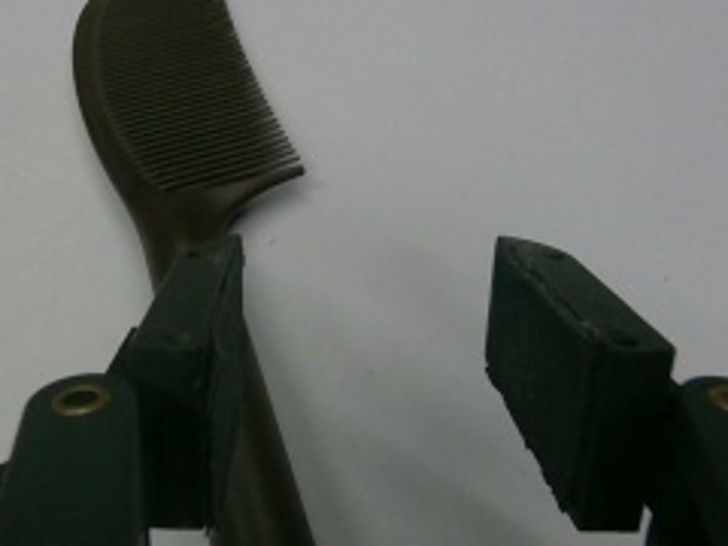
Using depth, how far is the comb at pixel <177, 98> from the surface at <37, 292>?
6.8 cm
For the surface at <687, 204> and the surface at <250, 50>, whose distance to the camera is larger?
the surface at <250, 50>
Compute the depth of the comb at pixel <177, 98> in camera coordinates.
18.7 cm
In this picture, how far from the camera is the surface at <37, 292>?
16.3 cm
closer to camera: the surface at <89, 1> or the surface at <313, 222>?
the surface at <313, 222>
